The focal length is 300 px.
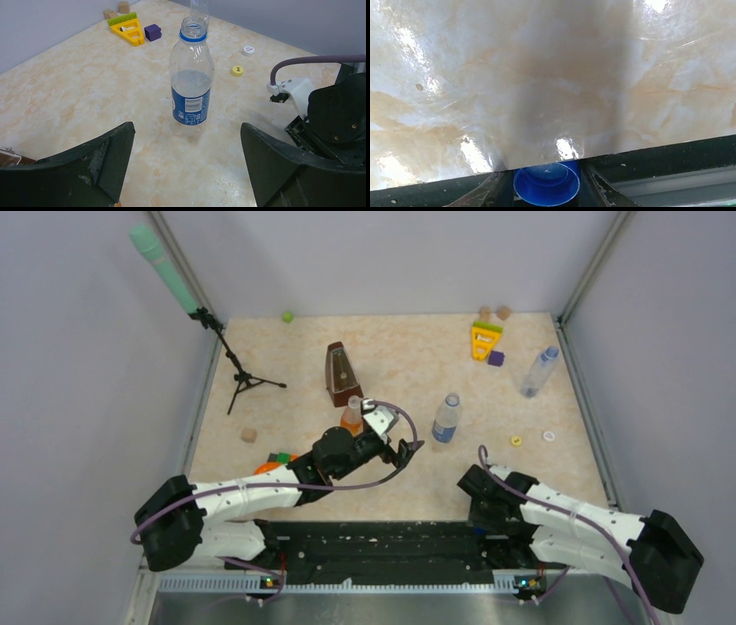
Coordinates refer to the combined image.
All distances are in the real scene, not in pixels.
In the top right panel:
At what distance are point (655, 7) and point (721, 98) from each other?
41mm

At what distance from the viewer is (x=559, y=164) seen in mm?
126

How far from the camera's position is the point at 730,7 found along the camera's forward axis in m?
0.086

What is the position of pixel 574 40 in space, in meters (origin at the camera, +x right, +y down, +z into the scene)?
(0.007, -0.019, 0.093)

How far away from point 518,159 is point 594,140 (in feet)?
0.104

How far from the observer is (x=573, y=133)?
0.371 feet

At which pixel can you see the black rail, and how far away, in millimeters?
(713, 159), 140 millimeters

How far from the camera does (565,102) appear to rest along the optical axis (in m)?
0.106

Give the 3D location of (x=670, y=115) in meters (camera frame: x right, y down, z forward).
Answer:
(0.042, 0.004, 0.107)

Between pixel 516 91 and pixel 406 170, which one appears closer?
pixel 516 91

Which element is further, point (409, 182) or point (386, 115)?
point (409, 182)

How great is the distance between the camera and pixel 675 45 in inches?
3.65

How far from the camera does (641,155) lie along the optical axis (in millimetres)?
140

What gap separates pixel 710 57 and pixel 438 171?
11.2 centimetres

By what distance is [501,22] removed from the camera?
0.296 ft

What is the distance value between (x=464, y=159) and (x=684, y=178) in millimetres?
104

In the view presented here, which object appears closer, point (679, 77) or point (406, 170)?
point (679, 77)

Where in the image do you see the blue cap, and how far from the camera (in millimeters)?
(546, 184), 146 millimeters

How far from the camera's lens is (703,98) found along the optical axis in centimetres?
10.3
